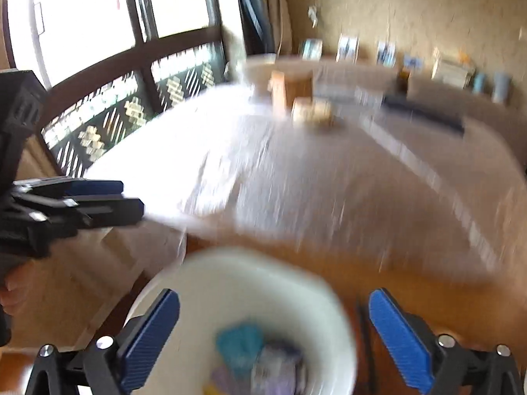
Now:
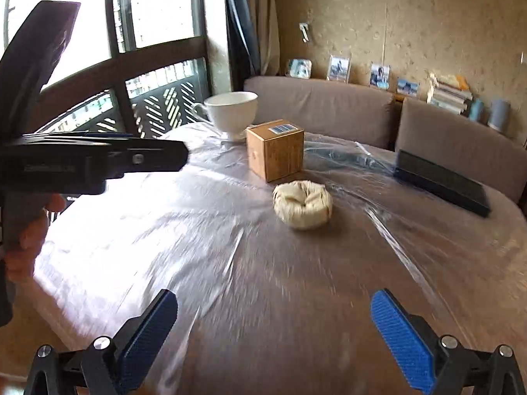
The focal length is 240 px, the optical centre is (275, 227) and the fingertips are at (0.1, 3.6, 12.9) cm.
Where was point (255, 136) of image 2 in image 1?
[278, 73]
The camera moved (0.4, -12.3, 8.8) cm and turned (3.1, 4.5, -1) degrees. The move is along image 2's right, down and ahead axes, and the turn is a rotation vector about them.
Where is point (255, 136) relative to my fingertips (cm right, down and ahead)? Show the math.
Same point in image 1: (278, 73)
Lens distortion: too large to triangulate
Depth by eye ≈ 26.2 cm
Right of the camera ≈ -2.3 cm
Down from the camera ≈ -10.4 cm
From the fingertips = (right, down, depth) - fingertips = (-2.3, -10.4, 26.2) - (0.1, 3.6, 12.9) = (-2.4, -14.0, 13.3) cm
Between the fingers? no
